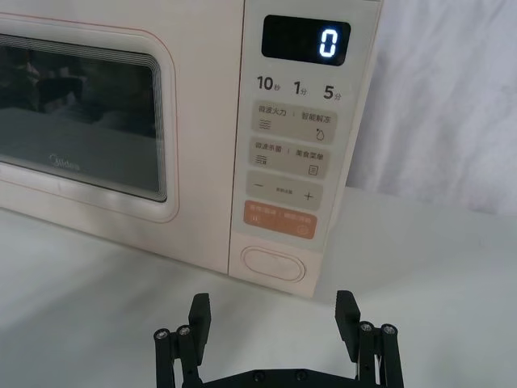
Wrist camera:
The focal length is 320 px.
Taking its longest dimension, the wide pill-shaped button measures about 0.057 metres.
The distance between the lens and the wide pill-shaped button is 0.273 metres.
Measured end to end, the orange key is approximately 0.058 metres.
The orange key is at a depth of 0.252 metres.
